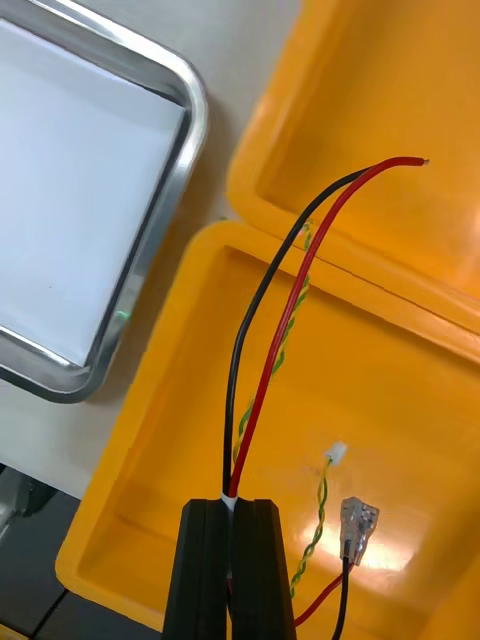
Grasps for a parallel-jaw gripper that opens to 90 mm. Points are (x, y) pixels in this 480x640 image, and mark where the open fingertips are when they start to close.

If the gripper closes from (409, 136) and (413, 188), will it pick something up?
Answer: Yes

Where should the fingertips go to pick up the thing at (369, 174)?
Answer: [[391, 128], [413, 199]]

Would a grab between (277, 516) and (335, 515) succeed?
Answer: No

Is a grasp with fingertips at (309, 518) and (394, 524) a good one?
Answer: Yes

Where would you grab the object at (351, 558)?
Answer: [[318, 530], [376, 530]]

